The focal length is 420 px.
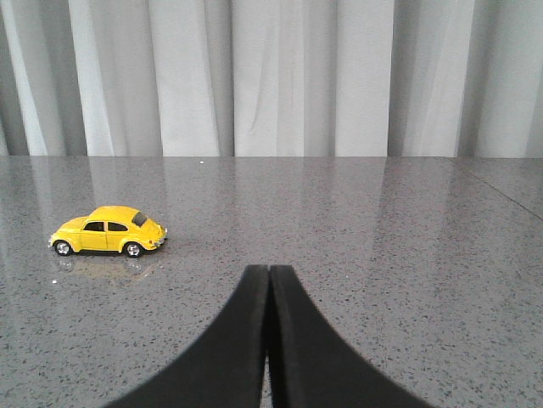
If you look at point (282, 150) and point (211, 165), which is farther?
point (282, 150)

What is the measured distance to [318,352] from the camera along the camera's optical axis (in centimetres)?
7.3

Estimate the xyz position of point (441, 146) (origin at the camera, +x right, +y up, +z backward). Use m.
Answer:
(0.308, 0.084, -0.747)

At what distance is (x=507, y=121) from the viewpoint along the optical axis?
0.729m

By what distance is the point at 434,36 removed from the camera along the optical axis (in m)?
0.676

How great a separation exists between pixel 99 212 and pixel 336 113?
45.8 centimetres

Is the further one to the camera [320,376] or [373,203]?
[373,203]

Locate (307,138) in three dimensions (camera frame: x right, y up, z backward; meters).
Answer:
(0.070, 0.099, -0.749)

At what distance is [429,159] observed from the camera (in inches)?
29.02

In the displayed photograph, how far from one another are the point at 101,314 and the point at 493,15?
0.730m

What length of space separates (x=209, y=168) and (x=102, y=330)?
408mm

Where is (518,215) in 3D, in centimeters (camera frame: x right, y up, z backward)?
(30.5, -2.6, -51.4)

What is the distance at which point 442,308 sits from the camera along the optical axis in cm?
33.3

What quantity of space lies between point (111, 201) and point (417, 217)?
384mm

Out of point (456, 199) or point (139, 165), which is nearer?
point (456, 199)

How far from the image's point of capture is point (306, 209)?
52.1cm

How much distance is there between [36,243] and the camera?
16.93 inches

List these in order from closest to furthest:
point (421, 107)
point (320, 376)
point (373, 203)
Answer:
point (320, 376)
point (373, 203)
point (421, 107)

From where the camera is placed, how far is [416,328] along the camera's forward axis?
309 millimetres

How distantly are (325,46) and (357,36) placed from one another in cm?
5.3

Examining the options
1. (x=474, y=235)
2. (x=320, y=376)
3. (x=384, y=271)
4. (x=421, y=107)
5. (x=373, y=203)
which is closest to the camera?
(x=320, y=376)

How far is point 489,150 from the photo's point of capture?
0.758 metres

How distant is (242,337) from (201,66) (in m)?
0.660
